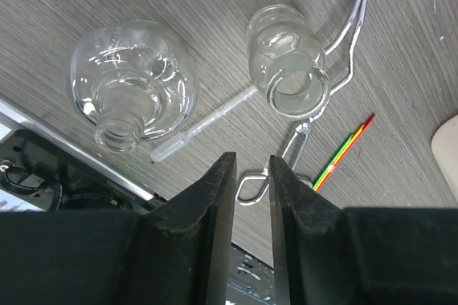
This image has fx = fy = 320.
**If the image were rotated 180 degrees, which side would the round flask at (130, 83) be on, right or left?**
Right

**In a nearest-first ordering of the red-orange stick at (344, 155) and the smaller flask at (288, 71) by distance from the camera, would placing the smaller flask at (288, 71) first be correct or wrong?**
Correct

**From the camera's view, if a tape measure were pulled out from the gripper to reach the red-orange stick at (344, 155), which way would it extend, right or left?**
Right

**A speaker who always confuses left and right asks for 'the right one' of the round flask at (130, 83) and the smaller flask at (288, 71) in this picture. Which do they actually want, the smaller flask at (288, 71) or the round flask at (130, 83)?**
The round flask

